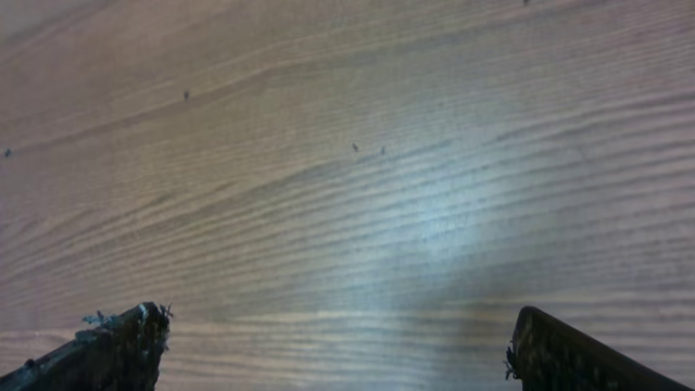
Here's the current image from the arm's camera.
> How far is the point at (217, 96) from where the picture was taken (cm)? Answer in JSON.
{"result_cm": 34.3}
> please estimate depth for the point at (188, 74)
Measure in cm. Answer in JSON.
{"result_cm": 35.9}
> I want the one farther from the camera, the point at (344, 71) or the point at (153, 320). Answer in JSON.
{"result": "point at (344, 71)"}
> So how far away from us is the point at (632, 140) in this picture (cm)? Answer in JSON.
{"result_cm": 23.3}
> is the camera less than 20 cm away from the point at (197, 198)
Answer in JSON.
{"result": false}
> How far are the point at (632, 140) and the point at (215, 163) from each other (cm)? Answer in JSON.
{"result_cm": 32.9}
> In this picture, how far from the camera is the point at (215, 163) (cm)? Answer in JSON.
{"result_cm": 33.1}
